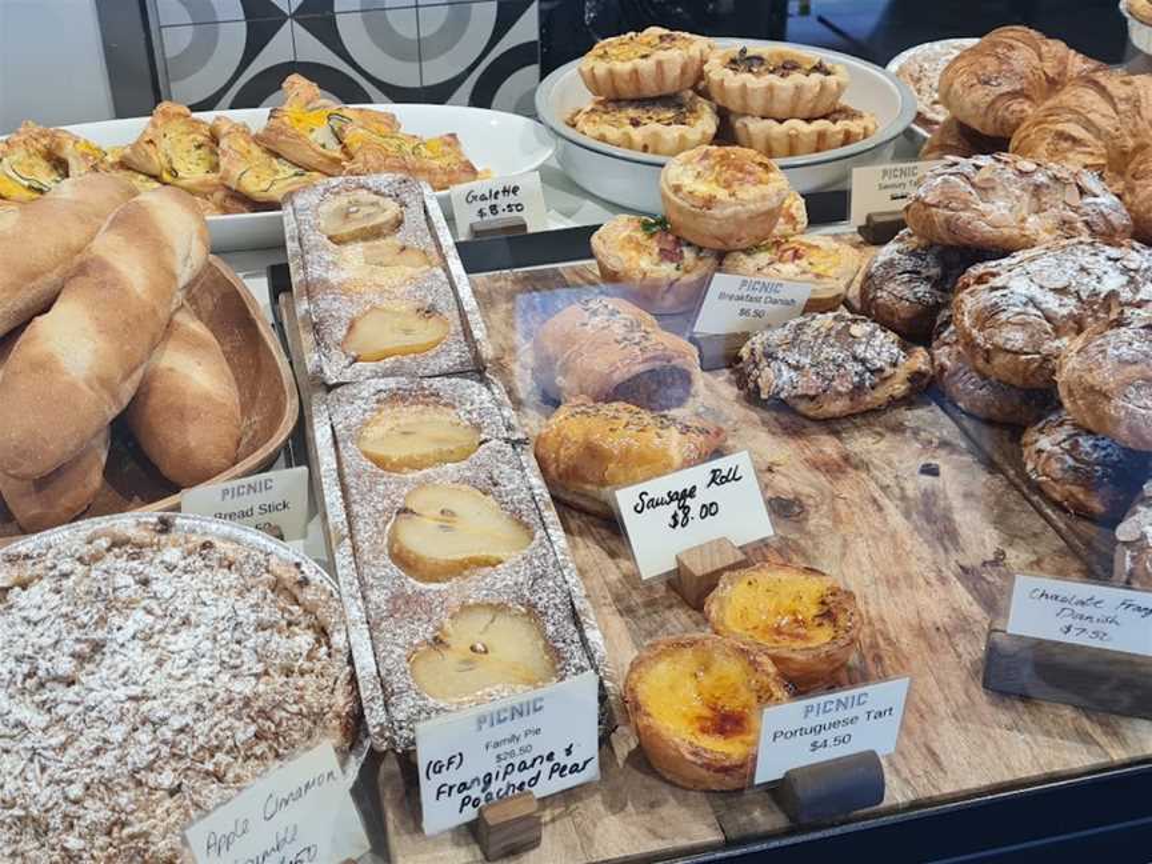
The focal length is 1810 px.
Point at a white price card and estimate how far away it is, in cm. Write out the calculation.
Location: (508, 751)
Endpoints: (420, 787), (599, 712)
Size in pixels = √((599 − 420)² + (787 − 712)²) = 194 px
Physical size ≈ 9.7 cm
Distance = focal length × physical size ÷ size in pixels = 1810 × 9.7 ÷ 194 = 90.5 cm
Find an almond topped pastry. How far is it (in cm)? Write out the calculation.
Location: (832, 366)
Endpoints: (740, 362), (931, 368)
Size in pixels = √((931 − 740)² + (368 − 362)²) = 191 px
Physical size ≈ 12.7 cm
Distance = focal length × physical size ÷ size in pixels = 1810 × 12.7 ÷ 191 = 120.4 cm
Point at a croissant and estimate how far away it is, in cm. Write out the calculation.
Location: (1008, 78)
Endpoints: (944, 103), (1091, 58)
Size in pixels = √((1091 − 944)² + (103 − 58)²) = 154 px
Physical size ≈ 12.1 cm
Distance = focal length × physical size ÷ size in pixels = 1810 × 12.1 ÷ 154 = 142.2 cm
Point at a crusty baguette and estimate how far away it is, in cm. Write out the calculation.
Location: (187, 406)
Endpoints: (184, 307), (190, 486)
Size in pixels = √((190 − 184)² + (486 − 307)²) = 179 px
Physical size ≈ 10.9 cm
Distance = focal length × physical size ÷ size in pixels = 1810 × 10.9 ÷ 179 = 110.2 cm
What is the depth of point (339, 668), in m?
0.928
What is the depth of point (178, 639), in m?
0.934
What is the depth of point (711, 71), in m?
1.481
